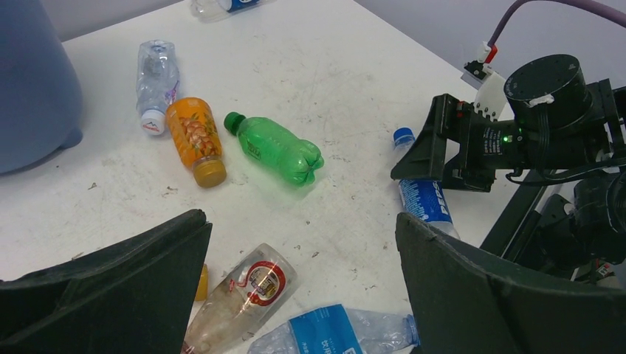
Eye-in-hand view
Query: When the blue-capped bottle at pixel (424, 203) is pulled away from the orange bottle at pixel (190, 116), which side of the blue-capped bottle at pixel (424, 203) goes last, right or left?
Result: left
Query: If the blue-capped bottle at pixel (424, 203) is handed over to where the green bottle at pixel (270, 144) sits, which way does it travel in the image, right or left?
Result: left
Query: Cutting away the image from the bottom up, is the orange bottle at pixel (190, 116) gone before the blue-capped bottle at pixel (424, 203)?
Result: no
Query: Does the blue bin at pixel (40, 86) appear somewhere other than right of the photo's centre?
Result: yes
